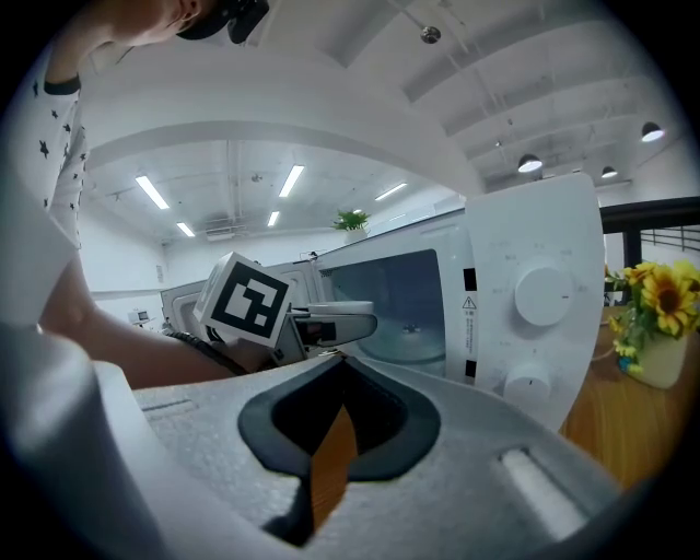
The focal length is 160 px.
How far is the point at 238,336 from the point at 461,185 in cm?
426.7

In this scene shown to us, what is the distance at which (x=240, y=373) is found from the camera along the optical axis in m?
0.132

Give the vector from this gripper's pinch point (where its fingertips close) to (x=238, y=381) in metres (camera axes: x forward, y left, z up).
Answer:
(-0.042, 0.047, 0.003)

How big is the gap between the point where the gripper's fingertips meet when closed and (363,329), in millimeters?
85

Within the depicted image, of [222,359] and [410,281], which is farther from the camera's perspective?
[410,281]

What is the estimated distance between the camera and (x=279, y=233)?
218.22 inches

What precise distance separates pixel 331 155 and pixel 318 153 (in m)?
0.299

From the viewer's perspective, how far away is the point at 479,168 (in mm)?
3514

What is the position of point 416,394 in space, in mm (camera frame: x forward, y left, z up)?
(61, -29, -51)

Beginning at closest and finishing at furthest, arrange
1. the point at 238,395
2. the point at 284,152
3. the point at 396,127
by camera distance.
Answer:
the point at 238,395 → the point at 396,127 → the point at 284,152

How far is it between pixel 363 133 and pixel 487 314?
2011 millimetres

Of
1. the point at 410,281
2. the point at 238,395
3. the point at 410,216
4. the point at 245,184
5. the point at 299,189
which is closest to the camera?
the point at 238,395

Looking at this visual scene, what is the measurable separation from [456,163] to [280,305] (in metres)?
4.464

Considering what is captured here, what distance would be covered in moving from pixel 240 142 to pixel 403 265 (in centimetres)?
343.1

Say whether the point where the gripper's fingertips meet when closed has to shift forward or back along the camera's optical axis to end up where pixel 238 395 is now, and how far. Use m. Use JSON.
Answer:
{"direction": "back", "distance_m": 0.053}

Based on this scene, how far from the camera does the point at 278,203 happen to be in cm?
439.7

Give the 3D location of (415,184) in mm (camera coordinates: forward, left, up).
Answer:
(4377, -1980, 2843)

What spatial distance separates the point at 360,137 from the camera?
54.04 inches

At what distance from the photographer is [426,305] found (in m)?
0.450

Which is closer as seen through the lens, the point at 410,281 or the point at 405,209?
the point at 410,281

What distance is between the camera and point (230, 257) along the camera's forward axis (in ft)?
0.393

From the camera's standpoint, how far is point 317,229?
5.808 meters

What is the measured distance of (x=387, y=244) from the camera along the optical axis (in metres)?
0.211

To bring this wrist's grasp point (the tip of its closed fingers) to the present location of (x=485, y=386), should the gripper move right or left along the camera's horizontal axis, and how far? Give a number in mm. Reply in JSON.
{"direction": "right", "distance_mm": 135}

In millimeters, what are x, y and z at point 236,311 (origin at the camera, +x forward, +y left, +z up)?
(116, 90, -26)

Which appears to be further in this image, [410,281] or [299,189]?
[299,189]

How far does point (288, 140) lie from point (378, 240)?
160.3 cm
